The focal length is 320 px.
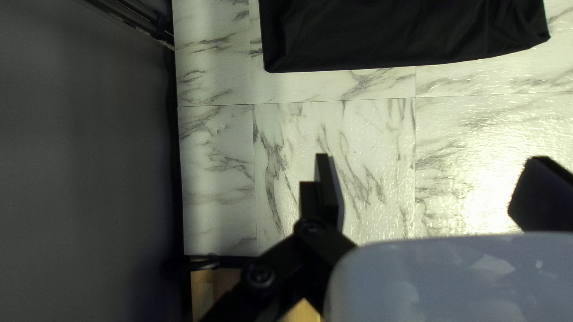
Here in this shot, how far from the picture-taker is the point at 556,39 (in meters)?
0.549

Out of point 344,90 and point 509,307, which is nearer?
point 509,307

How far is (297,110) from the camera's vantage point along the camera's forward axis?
625 millimetres

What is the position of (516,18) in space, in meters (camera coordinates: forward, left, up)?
(0.550, -0.391, 0.257)

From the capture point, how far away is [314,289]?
10.7 cm

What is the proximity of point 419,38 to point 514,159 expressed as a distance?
0.276m

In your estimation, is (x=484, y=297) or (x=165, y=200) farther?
(x=165, y=200)

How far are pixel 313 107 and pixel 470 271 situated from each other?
0.568 metres

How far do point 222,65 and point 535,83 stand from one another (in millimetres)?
567

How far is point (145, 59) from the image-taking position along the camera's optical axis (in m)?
0.592

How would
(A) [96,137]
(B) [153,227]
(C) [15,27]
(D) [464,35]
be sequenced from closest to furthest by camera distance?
1. (C) [15,27]
2. (A) [96,137]
3. (D) [464,35]
4. (B) [153,227]

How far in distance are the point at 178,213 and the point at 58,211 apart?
0.890 feet

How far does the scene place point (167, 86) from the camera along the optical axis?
655 millimetres

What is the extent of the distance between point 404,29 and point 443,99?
145mm

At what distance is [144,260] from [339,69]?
50.9cm

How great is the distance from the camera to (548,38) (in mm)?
545

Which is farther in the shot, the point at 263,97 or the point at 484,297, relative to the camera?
the point at 263,97

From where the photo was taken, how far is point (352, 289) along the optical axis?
6.7 cm

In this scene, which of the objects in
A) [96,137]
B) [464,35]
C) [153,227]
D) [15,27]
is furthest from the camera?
[153,227]

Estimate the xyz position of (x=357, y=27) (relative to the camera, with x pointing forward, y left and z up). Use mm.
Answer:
(593, -129, 259)

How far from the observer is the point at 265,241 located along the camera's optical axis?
65.6cm

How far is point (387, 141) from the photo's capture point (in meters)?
0.605

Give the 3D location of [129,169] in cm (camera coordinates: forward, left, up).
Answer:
(55.1, 27.0, -0.2)
